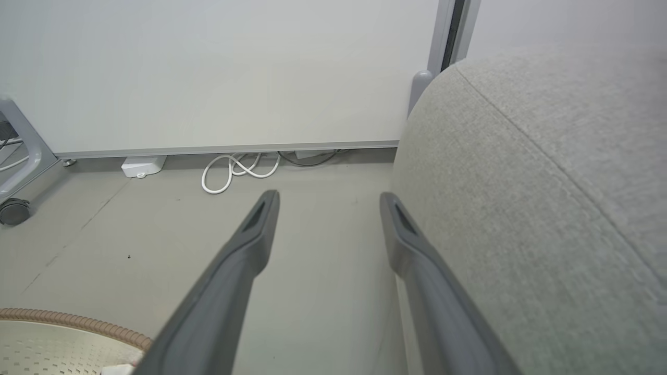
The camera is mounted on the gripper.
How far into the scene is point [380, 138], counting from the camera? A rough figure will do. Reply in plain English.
Looking through the camera, point [380, 138] is about 25 in away.
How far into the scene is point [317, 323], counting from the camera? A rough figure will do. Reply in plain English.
Looking through the camera, point [317, 323] is about 16 in away.
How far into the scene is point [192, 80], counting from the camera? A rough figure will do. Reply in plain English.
Looking through the camera, point [192, 80] is about 21 in away.
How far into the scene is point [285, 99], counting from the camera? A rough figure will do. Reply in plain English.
Looking through the camera, point [285, 99] is about 22 in away.
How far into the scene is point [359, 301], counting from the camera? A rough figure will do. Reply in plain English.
Looking through the camera, point [359, 301] is about 16 in away.
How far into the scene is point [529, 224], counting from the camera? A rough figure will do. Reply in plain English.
Looking through the camera, point [529, 224] is about 4 in away.
